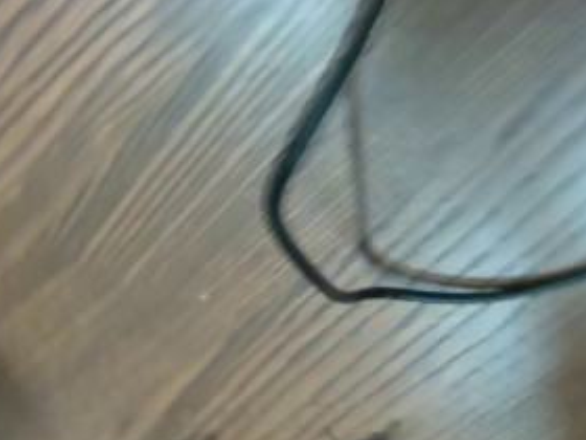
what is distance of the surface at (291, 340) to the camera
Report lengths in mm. 300 mm
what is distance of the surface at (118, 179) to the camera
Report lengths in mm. 274 mm
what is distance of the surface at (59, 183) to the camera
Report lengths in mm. 279 mm
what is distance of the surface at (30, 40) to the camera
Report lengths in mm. 252 mm
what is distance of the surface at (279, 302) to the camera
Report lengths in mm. 291 mm
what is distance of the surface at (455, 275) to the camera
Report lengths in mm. 273 mm
